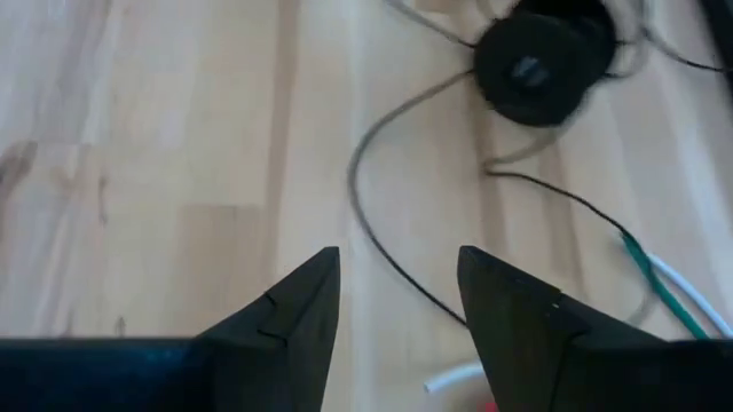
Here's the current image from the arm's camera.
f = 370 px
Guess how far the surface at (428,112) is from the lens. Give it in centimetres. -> 22.2
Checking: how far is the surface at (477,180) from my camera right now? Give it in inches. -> 8.4
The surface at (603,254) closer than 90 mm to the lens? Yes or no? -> No
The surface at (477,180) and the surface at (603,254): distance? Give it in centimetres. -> 8.4
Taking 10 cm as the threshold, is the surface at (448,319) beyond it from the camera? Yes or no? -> Yes
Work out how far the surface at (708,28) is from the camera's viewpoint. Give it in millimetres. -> 276
